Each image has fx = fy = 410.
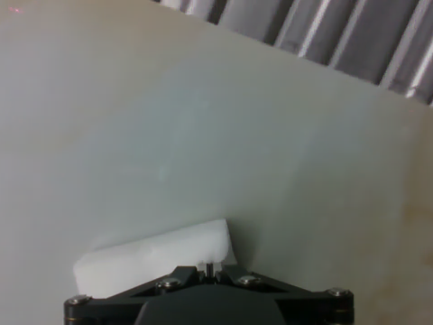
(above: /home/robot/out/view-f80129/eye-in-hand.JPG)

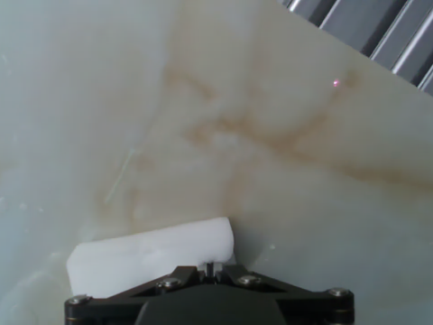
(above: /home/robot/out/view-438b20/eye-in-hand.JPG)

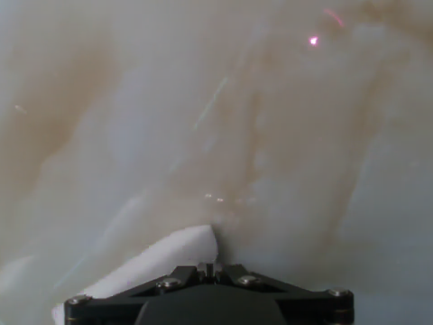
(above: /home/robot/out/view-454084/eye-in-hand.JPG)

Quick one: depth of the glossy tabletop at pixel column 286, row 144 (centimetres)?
25.1cm
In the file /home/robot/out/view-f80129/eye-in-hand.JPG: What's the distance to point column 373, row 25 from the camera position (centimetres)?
27.6cm
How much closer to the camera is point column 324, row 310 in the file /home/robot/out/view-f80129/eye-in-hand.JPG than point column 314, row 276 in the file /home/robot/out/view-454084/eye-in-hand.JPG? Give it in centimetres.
15.6cm
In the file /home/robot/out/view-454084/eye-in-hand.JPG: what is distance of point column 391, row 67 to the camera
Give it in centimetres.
23.1cm
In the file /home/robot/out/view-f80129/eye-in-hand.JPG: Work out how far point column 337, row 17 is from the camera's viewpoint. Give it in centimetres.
27.5cm
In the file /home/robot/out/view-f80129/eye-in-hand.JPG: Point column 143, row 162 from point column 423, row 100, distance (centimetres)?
19.6cm
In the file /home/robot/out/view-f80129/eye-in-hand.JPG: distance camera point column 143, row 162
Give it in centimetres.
26.8cm
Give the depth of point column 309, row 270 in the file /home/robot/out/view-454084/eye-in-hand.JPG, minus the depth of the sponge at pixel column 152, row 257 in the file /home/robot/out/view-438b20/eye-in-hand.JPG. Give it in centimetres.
4.3cm
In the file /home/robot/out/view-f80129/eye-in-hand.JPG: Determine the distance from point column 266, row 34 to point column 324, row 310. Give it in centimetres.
20.5cm
